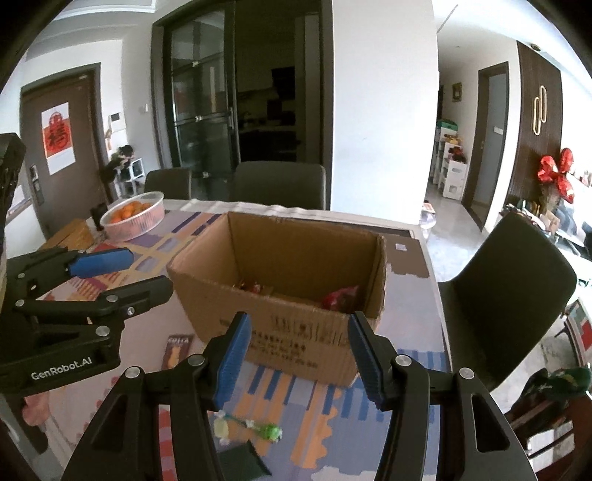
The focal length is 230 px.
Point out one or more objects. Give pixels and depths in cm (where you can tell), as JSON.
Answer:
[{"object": "dark green packet", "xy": [241, 463]}, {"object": "red packet", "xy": [339, 298], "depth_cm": 31.4}, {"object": "open cardboard box", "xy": [296, 333], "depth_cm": 20.5}, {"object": "brown Costa packet", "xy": [178, 348], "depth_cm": 29.6}, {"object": "green wrapped candy", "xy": [269, 432], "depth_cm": 19.4}]

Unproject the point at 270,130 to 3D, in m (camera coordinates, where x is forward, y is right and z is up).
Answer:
(2.970, -0.423, 1.811)

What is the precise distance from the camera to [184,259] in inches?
10.07

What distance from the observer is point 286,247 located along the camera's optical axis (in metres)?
0.336

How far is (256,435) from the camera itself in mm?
206

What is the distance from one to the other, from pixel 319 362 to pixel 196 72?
2.060 meters

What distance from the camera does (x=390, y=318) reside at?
1.156ft

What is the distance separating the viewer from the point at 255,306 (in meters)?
0.201

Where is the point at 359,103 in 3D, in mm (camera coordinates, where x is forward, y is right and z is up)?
(1054, 340, 854)

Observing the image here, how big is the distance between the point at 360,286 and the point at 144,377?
30.9 centimetres

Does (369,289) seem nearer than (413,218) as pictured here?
Yes

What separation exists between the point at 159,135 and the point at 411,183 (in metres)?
2.059

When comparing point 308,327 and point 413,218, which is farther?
point 413,218

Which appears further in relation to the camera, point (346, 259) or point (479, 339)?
point (479, 339)

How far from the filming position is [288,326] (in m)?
0.202

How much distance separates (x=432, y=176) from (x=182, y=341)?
427.2 centimetres

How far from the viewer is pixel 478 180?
2467 millimetres

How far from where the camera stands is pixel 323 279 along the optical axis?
1.142ft
